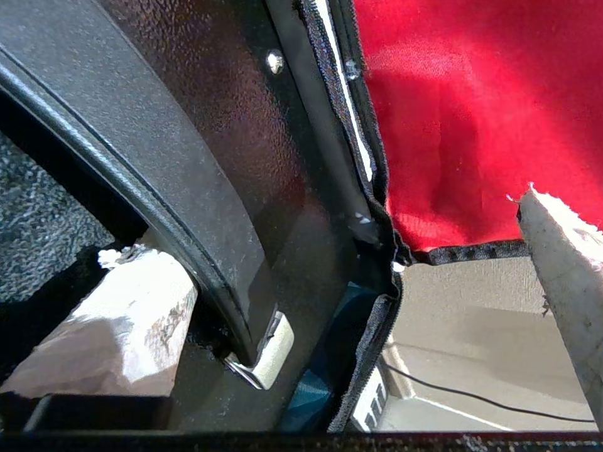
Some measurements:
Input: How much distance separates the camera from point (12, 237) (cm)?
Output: Approx. 9.5 cm
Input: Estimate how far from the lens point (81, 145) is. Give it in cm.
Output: Approx. 8.1 cm
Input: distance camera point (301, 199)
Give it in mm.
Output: Approx. 179 mm
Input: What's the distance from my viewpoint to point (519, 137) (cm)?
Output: Approx. 17.7 cm
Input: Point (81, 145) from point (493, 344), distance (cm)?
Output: Approx. 48.7 cm
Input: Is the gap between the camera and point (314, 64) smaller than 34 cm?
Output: Yes
